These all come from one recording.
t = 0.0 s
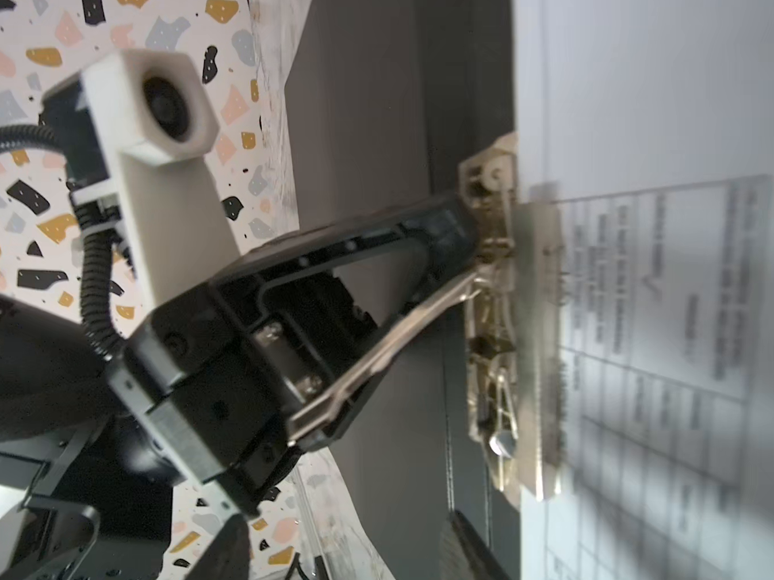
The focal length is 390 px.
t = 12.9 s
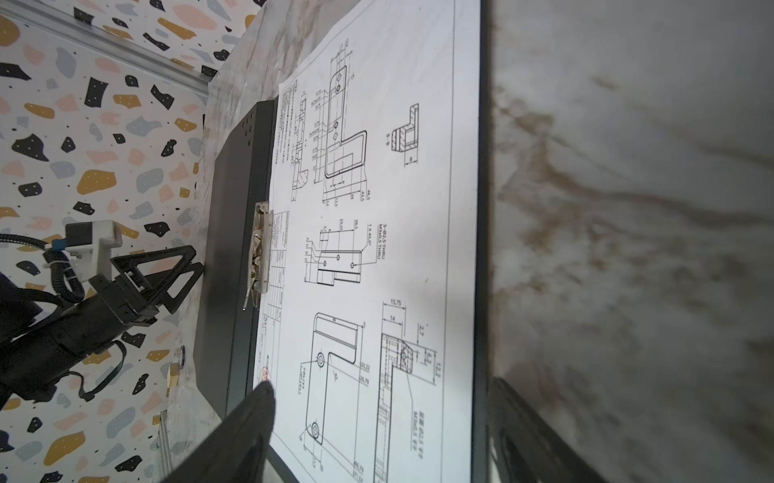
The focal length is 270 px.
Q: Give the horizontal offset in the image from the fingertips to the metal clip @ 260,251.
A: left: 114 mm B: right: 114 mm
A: A
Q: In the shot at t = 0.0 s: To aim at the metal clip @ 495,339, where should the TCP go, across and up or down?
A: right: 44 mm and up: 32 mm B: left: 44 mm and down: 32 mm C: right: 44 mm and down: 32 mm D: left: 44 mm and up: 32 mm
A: A
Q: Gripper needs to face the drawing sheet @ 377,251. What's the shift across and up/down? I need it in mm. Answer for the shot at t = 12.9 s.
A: left: 0 mm and up: 18 mm
